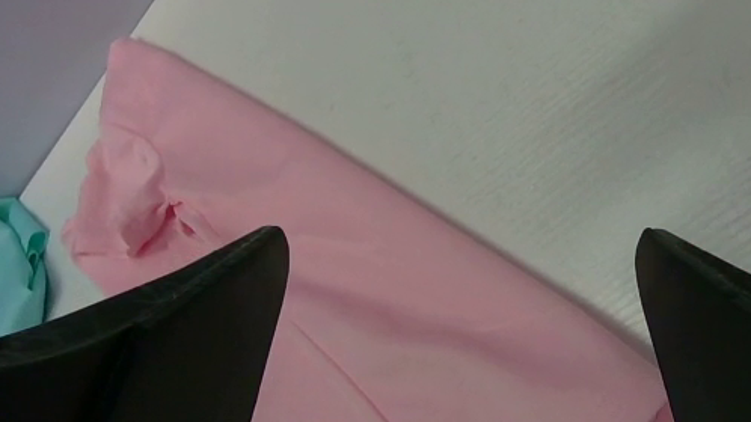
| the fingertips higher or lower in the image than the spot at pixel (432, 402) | higher |
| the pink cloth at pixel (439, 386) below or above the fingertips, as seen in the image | below |
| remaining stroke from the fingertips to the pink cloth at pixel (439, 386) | 1.0 inches |
